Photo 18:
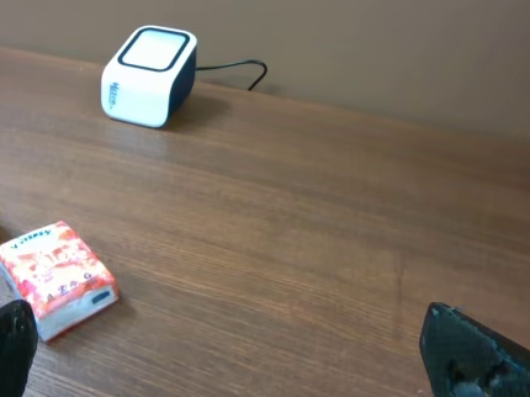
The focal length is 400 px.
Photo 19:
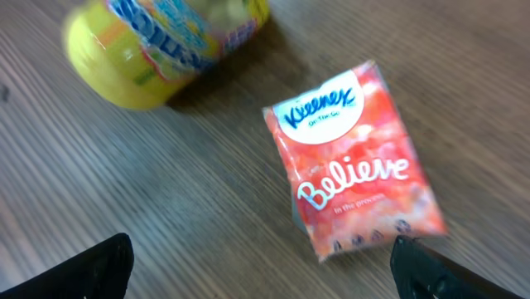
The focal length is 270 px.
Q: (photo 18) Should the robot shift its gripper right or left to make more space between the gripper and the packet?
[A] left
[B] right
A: B
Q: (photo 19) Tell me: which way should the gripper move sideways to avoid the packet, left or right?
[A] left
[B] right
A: A
